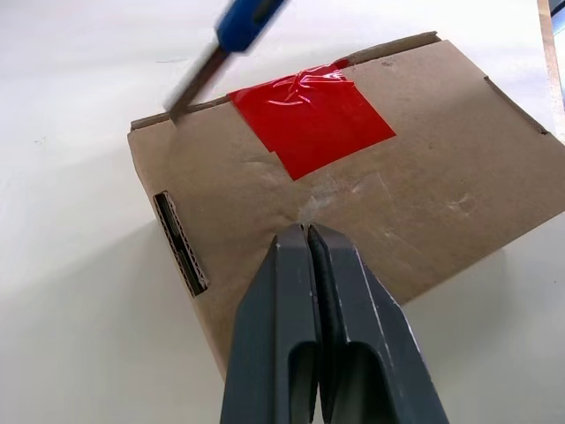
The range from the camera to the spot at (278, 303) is 0.064 m.
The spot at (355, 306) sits 0.063 m from the camera.
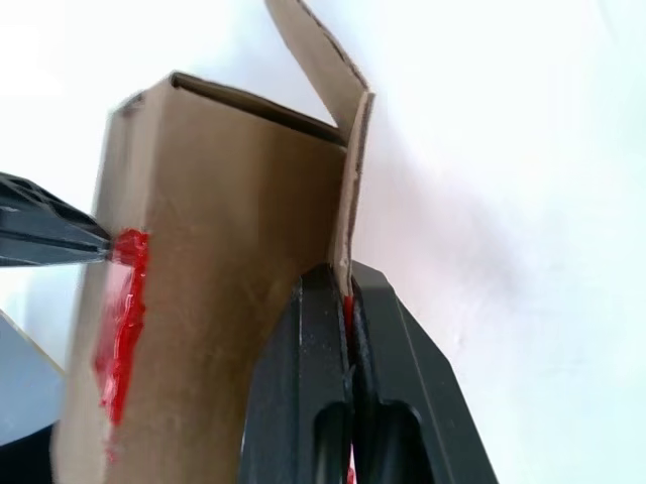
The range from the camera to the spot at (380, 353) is 0.063 m.
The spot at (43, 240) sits 0.122 m from the camera.
